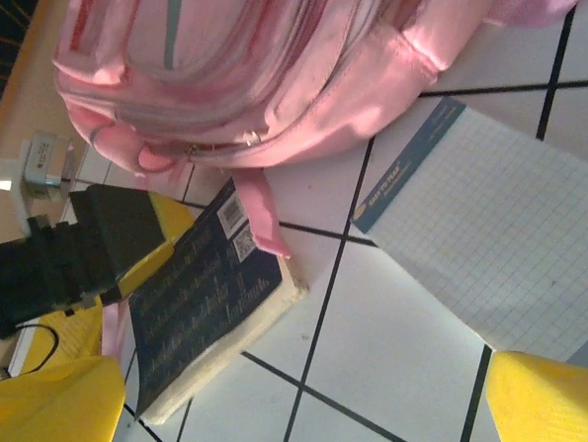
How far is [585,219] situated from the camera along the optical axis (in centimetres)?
17.6

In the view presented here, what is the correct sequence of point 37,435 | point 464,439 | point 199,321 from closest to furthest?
point 37,435, point 464,439, point 199,321

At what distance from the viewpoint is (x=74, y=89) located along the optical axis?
39.2 centimetres

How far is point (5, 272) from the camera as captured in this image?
230mm

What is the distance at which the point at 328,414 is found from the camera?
0.757 feet

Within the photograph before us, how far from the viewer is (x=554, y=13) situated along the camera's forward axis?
211 millimetres

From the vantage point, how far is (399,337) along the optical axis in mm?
217

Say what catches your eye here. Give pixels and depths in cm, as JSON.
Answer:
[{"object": "strap", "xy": [261, 217], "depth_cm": 28.4}, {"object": "bag", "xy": [266, 57], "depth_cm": 22.4}, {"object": "dark book", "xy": [202, 306], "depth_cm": 30.9}]

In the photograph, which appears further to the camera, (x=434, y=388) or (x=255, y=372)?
(x=255, y=372)

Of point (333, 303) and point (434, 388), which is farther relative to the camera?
point (333, 303)

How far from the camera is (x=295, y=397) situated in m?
0.248

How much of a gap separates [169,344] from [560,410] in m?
0.303

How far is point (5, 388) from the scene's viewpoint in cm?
7.3

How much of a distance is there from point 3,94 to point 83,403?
2.156 feet

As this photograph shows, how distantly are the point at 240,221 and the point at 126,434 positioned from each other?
0.749ft

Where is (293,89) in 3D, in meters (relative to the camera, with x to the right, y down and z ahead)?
(-0.001, -0.073, 0.218)

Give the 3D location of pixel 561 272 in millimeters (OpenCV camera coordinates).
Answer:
(122, 23, 175)

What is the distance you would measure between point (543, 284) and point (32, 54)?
2.315ft
